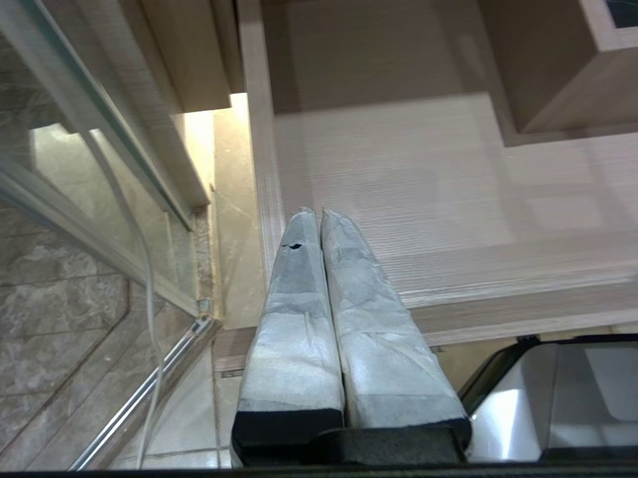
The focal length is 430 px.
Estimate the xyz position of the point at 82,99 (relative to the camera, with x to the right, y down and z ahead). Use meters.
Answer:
(-0.172, -0.101, 0.297)

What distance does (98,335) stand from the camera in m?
0.576

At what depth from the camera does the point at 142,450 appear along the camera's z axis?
0.548 metres

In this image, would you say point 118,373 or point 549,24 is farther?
point 118,373

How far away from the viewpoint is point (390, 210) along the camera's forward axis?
419mm

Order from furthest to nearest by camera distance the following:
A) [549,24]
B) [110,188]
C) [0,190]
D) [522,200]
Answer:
1. [522,200]
2. [549,24]
3. [110,188]
4. [0,190]

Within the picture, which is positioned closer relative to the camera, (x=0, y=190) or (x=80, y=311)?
(x=0, y=190)

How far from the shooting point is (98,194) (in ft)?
0.977

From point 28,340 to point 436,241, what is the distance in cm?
55.9

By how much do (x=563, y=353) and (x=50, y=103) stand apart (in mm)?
453

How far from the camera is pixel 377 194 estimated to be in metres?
0.423

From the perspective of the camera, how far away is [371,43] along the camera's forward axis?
472mm

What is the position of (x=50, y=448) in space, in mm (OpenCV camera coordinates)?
(-352, 275, 522)

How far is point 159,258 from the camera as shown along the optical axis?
429mm

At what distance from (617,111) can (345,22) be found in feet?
0.927

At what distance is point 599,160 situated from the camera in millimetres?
450

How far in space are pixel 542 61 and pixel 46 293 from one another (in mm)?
670

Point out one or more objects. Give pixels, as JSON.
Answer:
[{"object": "glass panel", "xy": [21, 166]}]
